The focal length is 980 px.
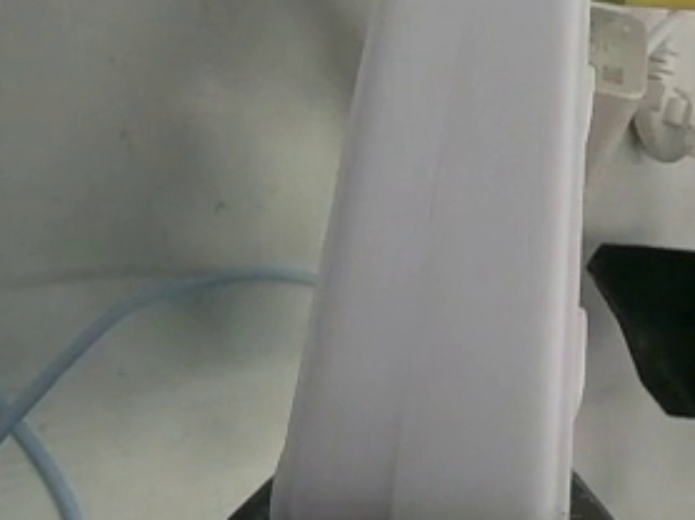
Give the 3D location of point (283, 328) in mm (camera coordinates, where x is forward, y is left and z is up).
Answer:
(260, 16, -18)

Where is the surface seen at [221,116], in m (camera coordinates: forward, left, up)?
(0.237, 0.029, 0.033)

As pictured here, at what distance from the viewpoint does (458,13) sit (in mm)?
136

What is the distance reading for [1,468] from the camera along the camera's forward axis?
19.9 centimetres

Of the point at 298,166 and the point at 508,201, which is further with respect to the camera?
the point at 298,166

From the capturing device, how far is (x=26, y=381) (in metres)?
0.201

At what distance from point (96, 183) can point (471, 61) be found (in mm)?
106

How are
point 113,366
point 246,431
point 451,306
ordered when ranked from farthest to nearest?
point 246,431, point 113,366, point 451,306

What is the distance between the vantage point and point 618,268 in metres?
0.337

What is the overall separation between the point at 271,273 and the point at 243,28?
6.0cm

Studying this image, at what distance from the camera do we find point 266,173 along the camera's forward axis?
0.822 ft

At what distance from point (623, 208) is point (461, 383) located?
34.7 cm

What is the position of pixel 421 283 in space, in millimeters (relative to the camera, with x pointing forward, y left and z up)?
(114, -9, -3)

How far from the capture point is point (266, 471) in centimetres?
26.0

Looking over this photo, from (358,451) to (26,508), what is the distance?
121mm

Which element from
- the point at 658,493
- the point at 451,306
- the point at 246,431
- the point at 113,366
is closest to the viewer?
the point at 451,306

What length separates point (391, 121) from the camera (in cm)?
12.7

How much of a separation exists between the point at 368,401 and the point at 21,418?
0.380 ft

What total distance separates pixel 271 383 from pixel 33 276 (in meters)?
0.076

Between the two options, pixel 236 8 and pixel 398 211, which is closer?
pixel 398 211

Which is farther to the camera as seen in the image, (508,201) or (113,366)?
(113,366)

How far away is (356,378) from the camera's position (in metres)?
0.109

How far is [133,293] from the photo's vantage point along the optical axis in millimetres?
218
